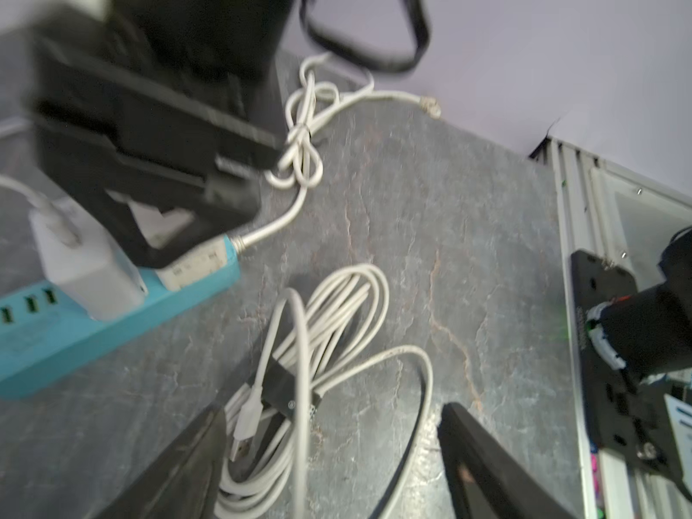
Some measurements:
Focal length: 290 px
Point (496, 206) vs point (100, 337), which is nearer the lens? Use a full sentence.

Comparing how far point (496, 206) and point (100, 337) are from the camera, the nearer is point (100, 337).

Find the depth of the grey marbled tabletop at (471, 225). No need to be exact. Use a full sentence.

Looking through the camera, the grey marbled tabletop at (471, 225) is about 13 inches away.

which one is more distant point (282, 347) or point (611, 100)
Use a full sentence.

Of point (282, 347) and point (611, 100), the more distant from the viewpoint is point (611, 100).

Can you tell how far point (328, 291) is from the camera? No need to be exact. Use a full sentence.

The z-distance from the camera to point (328, 291) is 8 inches.

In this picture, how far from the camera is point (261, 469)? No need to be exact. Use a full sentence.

From the lens, point (261, 469) is about 7 inches away.

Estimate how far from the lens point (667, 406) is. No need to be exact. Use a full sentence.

The range from the camera to point (667, 406) is 11 inches.

